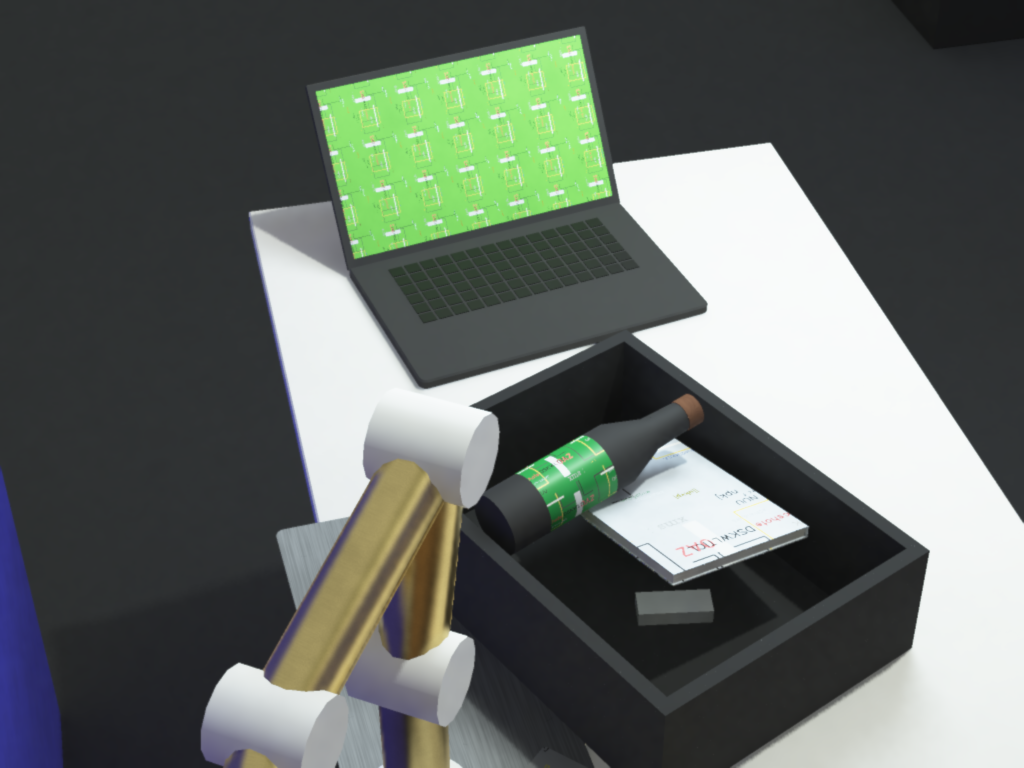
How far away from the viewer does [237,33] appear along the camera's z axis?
4.299 m

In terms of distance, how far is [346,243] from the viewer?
6.846ft

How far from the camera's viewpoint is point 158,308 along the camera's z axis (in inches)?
135.68

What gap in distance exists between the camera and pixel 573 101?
2163 millimetres

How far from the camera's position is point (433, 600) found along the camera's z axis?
4.366 feet

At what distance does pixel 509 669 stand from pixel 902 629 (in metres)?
0.347

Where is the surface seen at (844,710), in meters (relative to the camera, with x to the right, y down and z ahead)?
(0.287, 0.282, 1.585)

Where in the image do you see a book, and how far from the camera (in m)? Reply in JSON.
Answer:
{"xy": [691, 517], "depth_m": 1.631}

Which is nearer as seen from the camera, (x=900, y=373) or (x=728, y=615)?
(x=728, y=615)

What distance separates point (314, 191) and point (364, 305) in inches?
68.85

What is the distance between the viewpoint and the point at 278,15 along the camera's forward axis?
14.331 ft

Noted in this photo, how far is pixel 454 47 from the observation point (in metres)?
4.237

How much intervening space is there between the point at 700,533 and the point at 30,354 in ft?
6.656

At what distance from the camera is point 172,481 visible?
3.063 meters

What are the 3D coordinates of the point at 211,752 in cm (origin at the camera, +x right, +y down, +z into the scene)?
(-20.1, 24.6, 122.6)

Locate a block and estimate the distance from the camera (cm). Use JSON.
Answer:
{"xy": [674, 607], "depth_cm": 165.8}

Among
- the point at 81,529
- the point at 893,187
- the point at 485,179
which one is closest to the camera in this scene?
the point at 485,179

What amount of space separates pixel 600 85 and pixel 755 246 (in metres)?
2.019

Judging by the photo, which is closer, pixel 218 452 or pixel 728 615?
pixel 728 615
